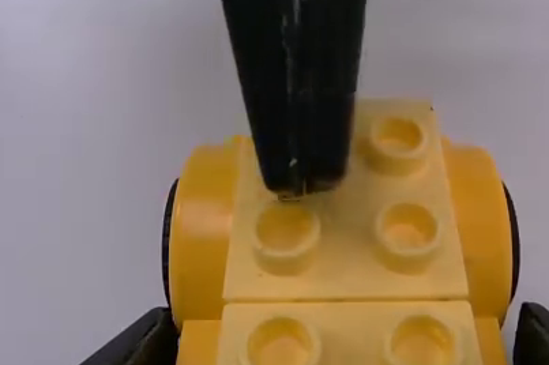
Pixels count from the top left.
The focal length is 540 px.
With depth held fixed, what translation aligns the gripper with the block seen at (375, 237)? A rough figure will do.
The gripper is lined up with the block seen at (375, 237) once it moves 4 mm to the right and 27 mm up.
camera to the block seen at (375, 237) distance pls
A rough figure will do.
The distance between the lens and the block seen at (375, 237) is 76 mm.
